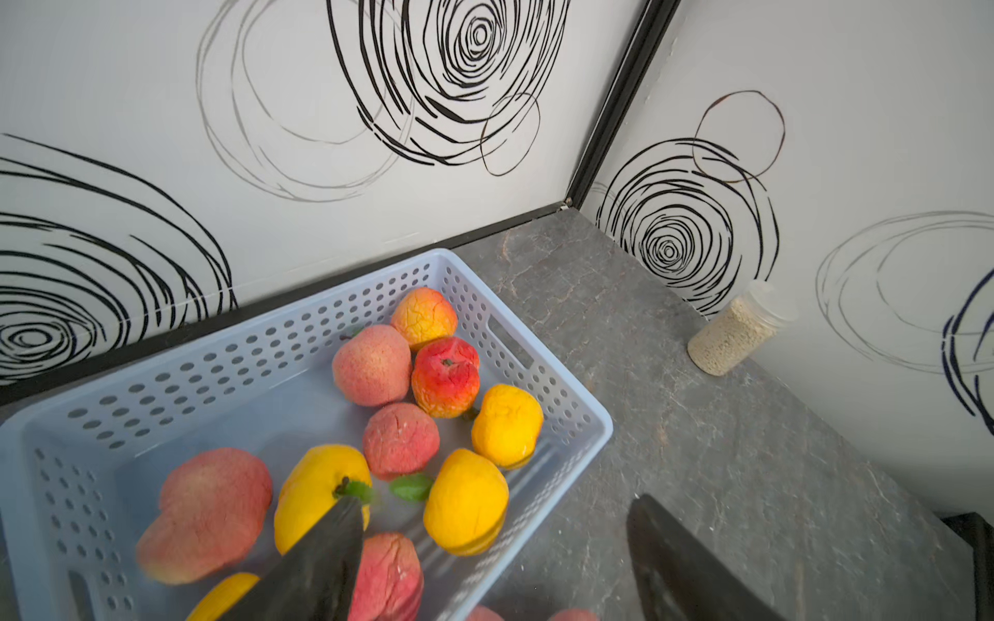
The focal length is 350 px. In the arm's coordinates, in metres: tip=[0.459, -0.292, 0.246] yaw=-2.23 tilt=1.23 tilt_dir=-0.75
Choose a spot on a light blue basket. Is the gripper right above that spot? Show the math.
Light blue basket: pixel (586, 414)
Where the gripper would land: (421, 595)
Offset right in the picture ≈ 0.132 m
Offset up in the picture ≈ 0.125 m
Picture right, in the arm's axes = (cos(yaw), sin(yaw)) = (cos(-2.23), sin(-2.23)) = (-0.612, -0.790)
Picture up, in the arm's axes = (-sin(yaw), cos(yaw)) = (0.790, -0.612)
Move = offset right × picture right + offset up × picture up = 0.132 × (-0.612, -0.790) + 0.125 × (0.790, -0.612) = (0.018, -0.181) m
Goal = tip + move = (0.459, -0.292) + (0.018, -0.181) = (0.477, -0.473) m
Length of the move = √(0.018² + (-0.181)²) = 0.182 m
Lined up (within 0.02 m)? 0.182 ≥ 0.02, so no
